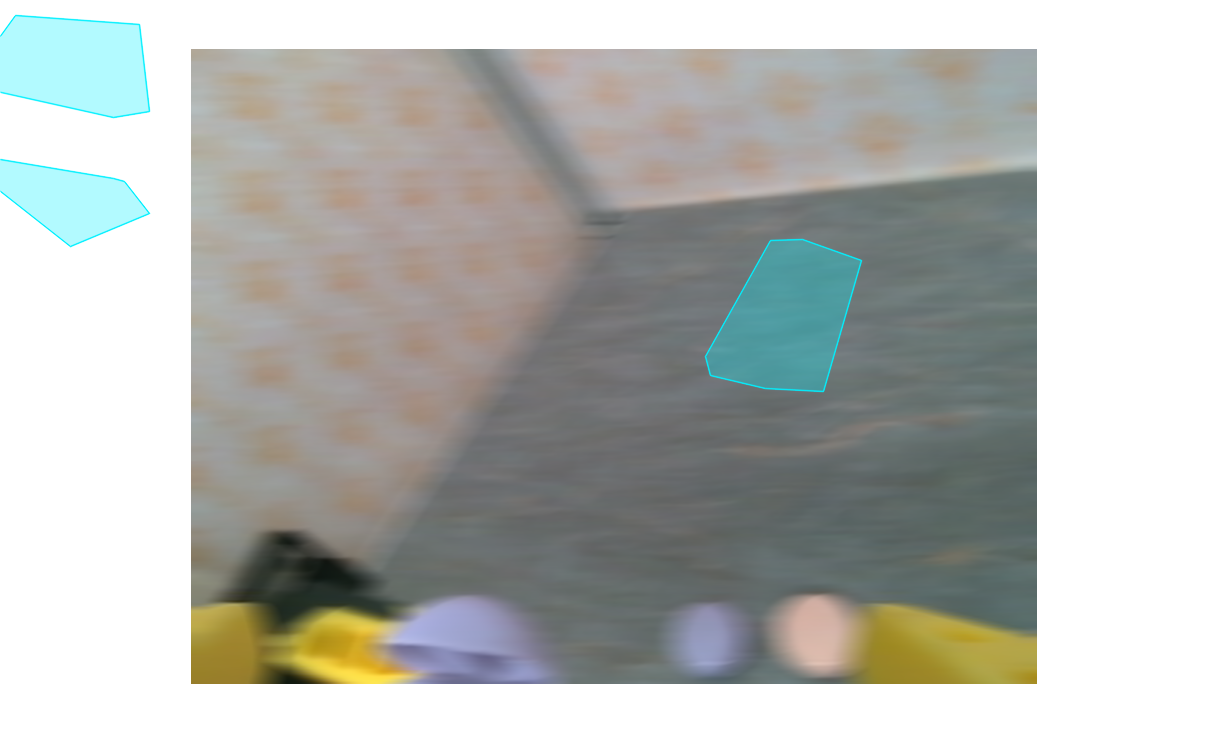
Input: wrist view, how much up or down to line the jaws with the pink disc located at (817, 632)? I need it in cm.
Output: 20.5 centimeters down.
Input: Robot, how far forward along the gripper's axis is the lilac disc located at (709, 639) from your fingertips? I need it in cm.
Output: 21.7 centimeters.
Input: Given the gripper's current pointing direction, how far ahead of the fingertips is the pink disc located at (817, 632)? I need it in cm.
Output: 19.1 centimeters.
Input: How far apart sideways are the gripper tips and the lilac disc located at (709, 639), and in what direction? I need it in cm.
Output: 10.0 centimeters right.
